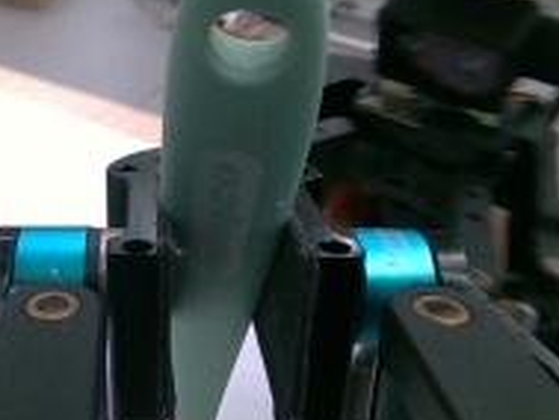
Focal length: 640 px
[request] Can you tell how far the point at (397, 72) is from the camera?
(A) 33 cm
(B) 21 cm
[reply] (B) 21 cm
[request] Determine whether the point at (418, 13) is positioned farther from the camera than the point at (329, 244).
(A) Yes
(B) No
[reply] (A) Yes
[request] What's the distance from my viewpoint to the point at (335, 143)?
(A) 4 cm
(B) 22 cm
(C) 7 cm
(D) 12 cm
[reply] (B) 22 cm
